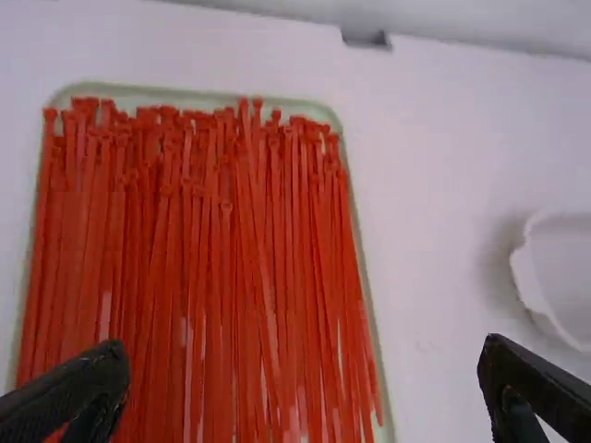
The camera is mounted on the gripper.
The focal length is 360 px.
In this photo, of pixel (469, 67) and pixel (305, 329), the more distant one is pixel (469, 67).
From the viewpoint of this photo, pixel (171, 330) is 26.2cm away.
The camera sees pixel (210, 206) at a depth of 29.9cm.
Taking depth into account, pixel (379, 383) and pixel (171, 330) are 17.2cm apart.
